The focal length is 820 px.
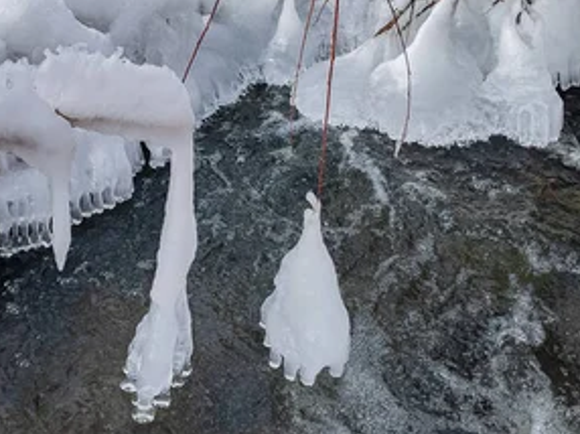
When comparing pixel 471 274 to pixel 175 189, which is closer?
pixel 175 189

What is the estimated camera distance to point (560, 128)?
4.77 meters

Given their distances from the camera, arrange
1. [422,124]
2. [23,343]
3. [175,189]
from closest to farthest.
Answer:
[175,189] < [23,343] < [422,124]

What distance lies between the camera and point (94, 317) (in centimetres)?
359

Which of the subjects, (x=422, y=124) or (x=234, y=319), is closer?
(x=234, y=319)

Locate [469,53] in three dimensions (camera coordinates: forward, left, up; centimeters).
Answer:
(489, -108, 98)

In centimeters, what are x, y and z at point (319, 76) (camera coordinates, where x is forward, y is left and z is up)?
(484, -17, 84)

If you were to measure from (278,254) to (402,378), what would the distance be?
884 millimetres

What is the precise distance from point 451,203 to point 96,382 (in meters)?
1.98

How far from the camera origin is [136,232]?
4.04 m

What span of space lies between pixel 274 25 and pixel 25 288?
239 centimetres

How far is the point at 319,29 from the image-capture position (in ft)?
17.0

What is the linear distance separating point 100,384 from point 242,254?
942 millimetres

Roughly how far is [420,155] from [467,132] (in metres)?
0.33

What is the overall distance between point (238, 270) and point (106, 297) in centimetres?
60

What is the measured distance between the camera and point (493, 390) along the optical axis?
3351mm

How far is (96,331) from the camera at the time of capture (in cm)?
353

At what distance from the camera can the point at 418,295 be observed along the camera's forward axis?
148 inches

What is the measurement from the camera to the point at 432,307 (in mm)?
3694

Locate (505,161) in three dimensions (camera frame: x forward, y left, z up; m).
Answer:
(4.58, -1.19, 0.31)

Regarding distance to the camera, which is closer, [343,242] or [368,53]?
[343,242]

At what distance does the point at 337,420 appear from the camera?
3.21 meters

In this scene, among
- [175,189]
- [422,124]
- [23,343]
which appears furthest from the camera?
[422,124]
